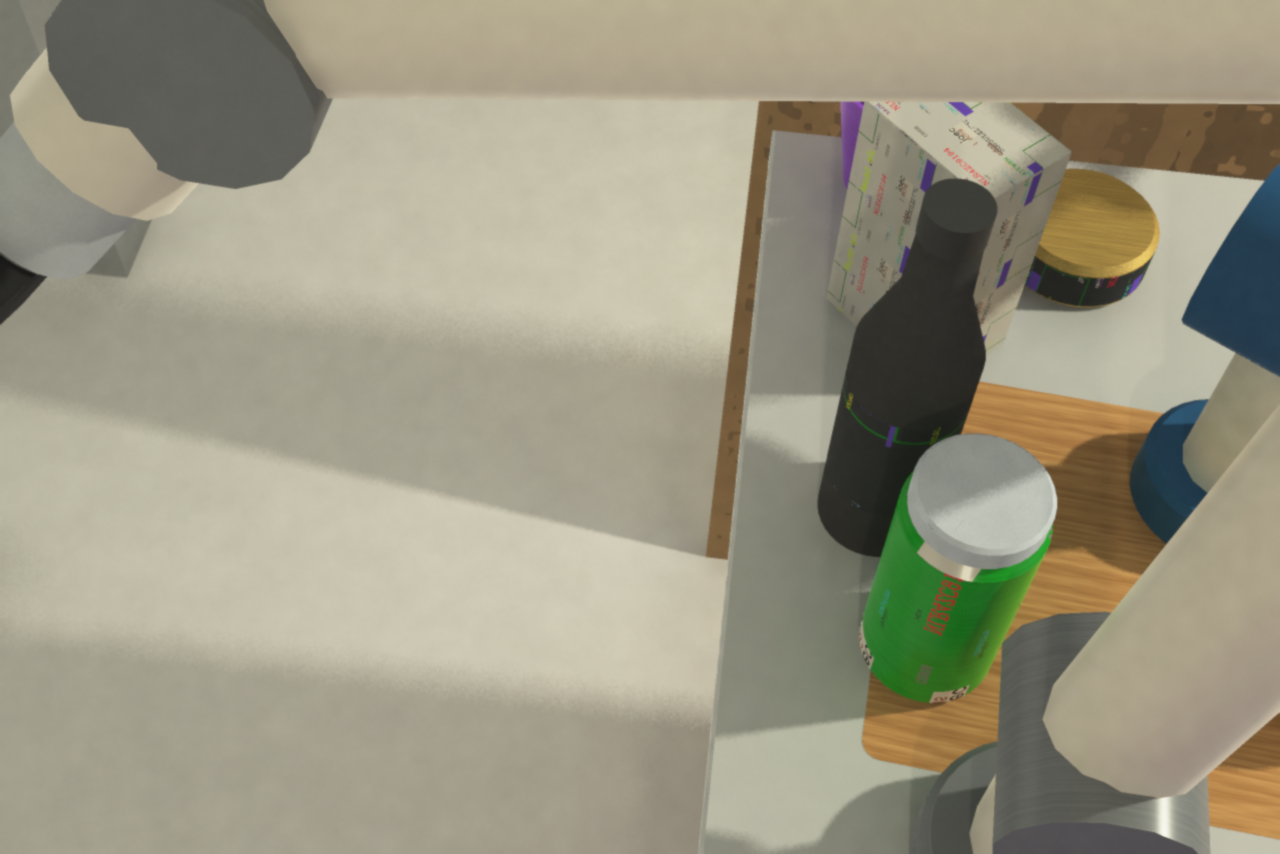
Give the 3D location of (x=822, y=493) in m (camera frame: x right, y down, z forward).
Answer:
(0.094, 0.034, 0.777)

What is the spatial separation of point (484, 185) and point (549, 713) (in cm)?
81.3

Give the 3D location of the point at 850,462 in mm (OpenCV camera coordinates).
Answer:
(102, 17, 726)

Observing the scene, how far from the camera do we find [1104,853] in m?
0.544

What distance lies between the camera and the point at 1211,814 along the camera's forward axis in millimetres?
703

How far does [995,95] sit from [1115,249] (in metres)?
0.556

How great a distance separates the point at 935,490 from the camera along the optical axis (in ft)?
2.065

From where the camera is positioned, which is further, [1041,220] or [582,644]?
[582,644]

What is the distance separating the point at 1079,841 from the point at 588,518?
1.303 metres

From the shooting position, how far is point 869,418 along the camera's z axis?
69.0cm

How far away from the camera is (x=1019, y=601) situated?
0.662 m

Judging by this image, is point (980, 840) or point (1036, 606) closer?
point (980, 840)

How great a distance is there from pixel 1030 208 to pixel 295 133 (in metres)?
0.434

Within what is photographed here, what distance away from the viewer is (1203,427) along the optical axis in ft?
2.452

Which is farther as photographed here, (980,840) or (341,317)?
(341,317)

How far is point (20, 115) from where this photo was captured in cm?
45.1

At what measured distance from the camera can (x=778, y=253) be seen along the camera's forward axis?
896 mm

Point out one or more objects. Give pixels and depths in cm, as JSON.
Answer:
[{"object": "jar", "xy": [956, 565], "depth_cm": 62.8}]
